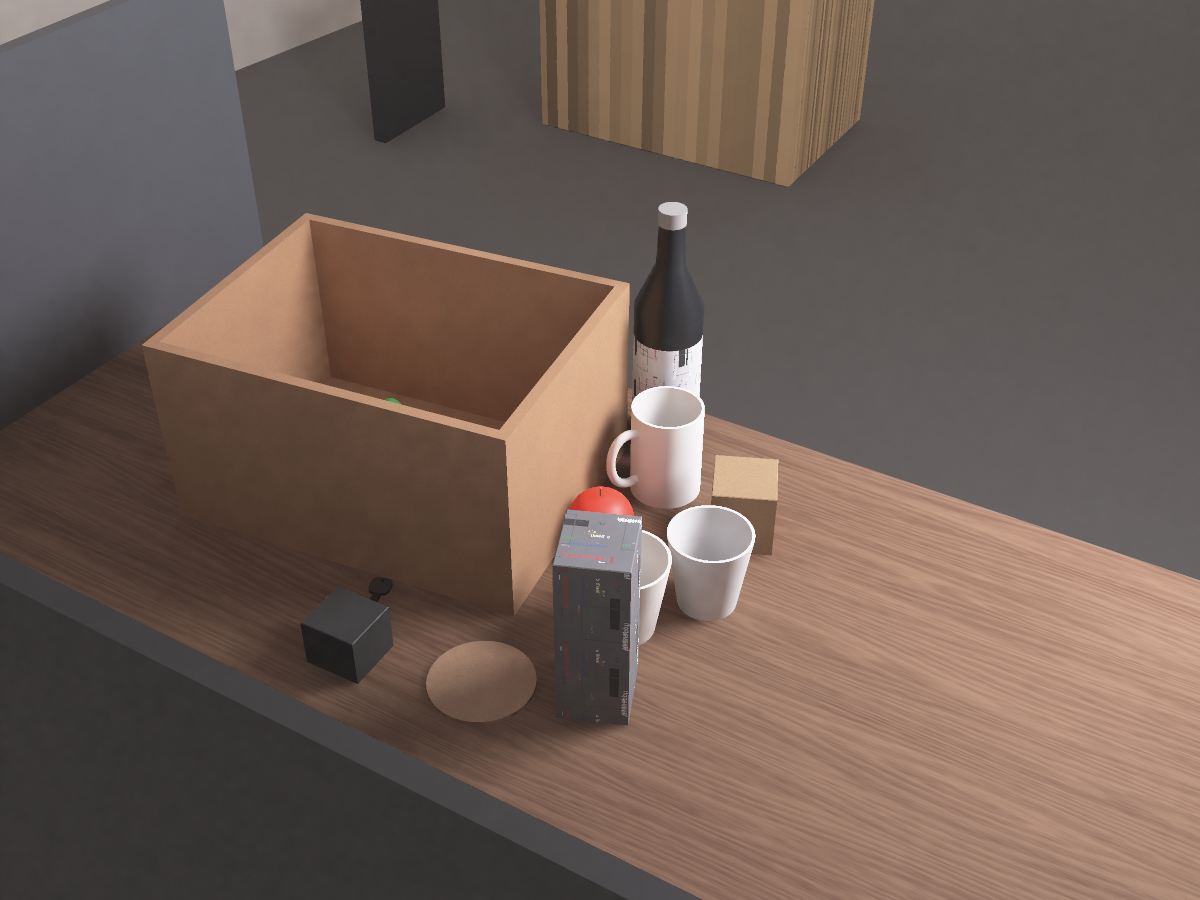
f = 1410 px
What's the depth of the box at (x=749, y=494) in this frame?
Roughly 4.7 feet from the viewpoint.
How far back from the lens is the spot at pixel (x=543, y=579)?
That's 4.7 feet.
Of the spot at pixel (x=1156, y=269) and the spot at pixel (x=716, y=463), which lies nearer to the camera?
The spot at pixel (x=716, y=463) is nearer.
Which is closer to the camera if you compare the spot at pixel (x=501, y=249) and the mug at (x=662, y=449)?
the mug at (x=662, y=449)
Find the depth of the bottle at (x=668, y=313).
It's about 4.9 feet away.
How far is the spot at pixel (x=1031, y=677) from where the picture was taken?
Approximately 4.4 feet.
